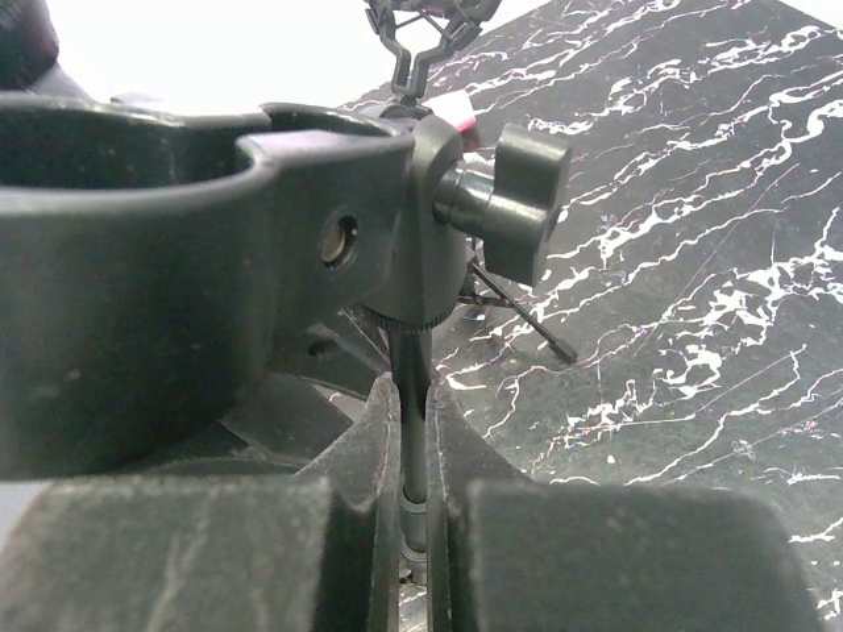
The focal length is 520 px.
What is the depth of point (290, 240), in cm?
8.1
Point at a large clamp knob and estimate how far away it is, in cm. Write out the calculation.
Location: (507, 204)
Opposite edges: (440, 181), (558, 215)
Apparent size = sqrt((558 - 440)**2 + (215 - 181)**2) = 123 px
Actual size ~ 2.5 cm
Depth = focal length * actual size / apparent size = 520 * 2.5 / 123 = 10.6 cm
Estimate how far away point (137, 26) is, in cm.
59.9
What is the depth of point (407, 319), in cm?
12.2
